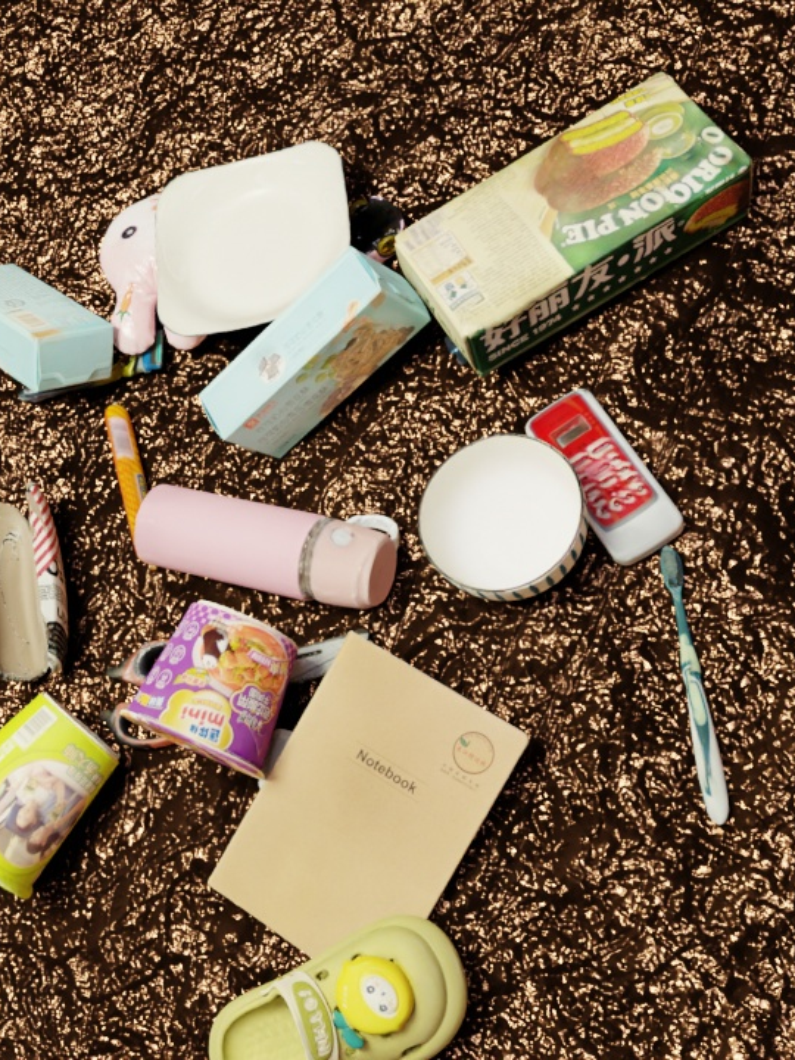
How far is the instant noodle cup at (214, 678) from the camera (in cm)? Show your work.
Edge pixels: (112, 715), (267, 756)
Actual size across the line of sight ~ 11.4 cm
Size in the image = sqrt((267 - 112)**2 + (756 - 715)**2) = 160 px
Focal length ~ 1350 px
Depth = focal length * actual size / size in the image = 1350 * 11.4 / 160 = 96.2 cm
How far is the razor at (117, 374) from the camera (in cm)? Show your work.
Edge pixels: (19, 399), (164, 338)
Actual size across the line of sight ~ 13.6 cm
Size in the image = sqrt((164 - 19)**2 + (399 - 338)**2) = 157 px
Depth = focal length * actual size / size in the image = 1350 * 13.6 / 157 = 116.9 cm
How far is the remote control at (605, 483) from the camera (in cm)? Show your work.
Edge pixels: (553, 401), (658, 549)
Actual size across the line of sight ~ 12.9 cm
Size in the image = sqrt((658 - 553)**2 + (549 - 401)**2) = 181 px
Depth = focal length * actual size / size in the image = 1350 * 12.9 / 181 = 96.2 cm
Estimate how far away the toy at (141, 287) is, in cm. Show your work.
Edge pixels: (141, 199), (188, 350)
Actual size across the line of sight ~ 13.5 cm
Size in the image = sqrt((188 - 141)**2 + (350 - 199)**2) = 158 px
Depth = focal length * actual size / size in the image = 1350 * 13.5 / 158 = 115.3 cm
